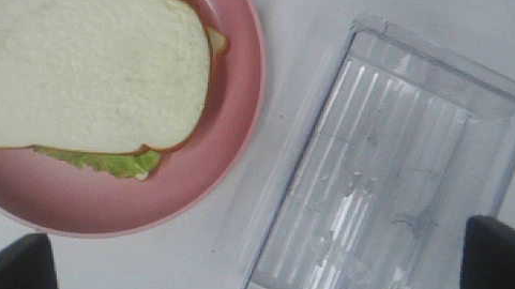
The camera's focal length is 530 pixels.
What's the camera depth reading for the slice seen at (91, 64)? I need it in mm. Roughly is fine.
314

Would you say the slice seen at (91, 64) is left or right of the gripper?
left

